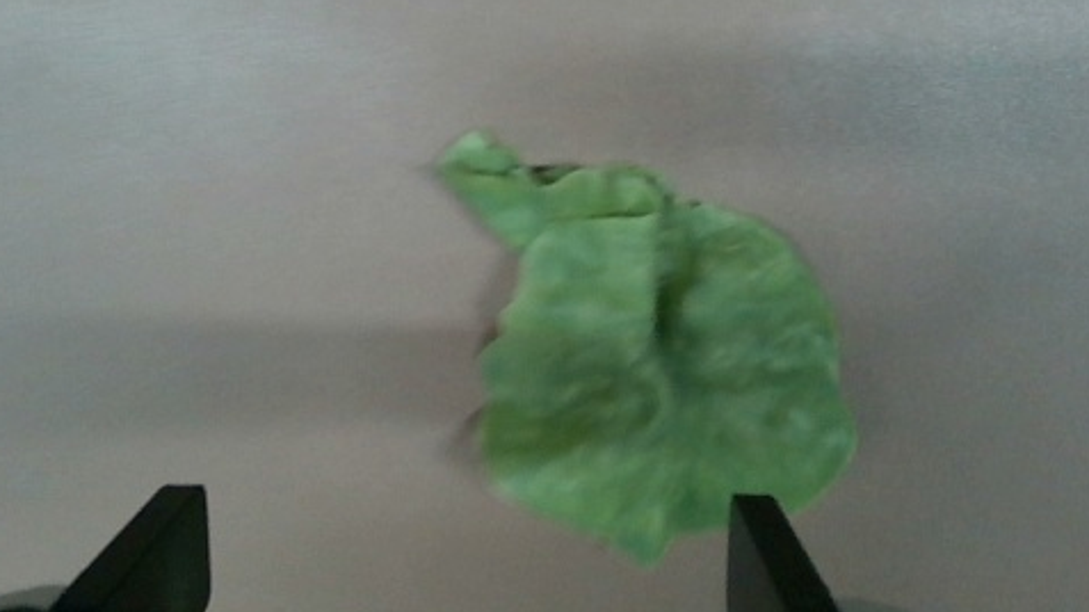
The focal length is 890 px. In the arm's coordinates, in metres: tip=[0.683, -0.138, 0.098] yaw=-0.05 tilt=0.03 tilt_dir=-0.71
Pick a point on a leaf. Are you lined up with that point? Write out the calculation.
Leaf: pixel (660, 364)
Going straight down, the gripper lands at: (481, 382)
Gap right in the picture ≈ 0.051 m
Gap up in the picture ≈ 0.006 m
Picture right, in the arm's axes = (cos(yaw), sin(yaw)) = (cos(-0.05), sin(-0.05)) = (0.999, -0.050)
Picture up, in the arm's axes = (-sin(yaw), cos(yaw)) = (0.050, 0.999)
Move = gap right · picture right + gap up · picture up = 0.051 · (0.999, -0.050) + 0.006 · (0.050, 0.999) = (0.051, 0.003) m
Target = tip + move = (0.683, -0.138) + (0.051, 0.003) = (0.734, -0.135) m
Length of the move = √(0.051² + 0.003²) = 0.051 m
Lined up (within 0.02 m)? 0.051 ≥ 0.02, so no
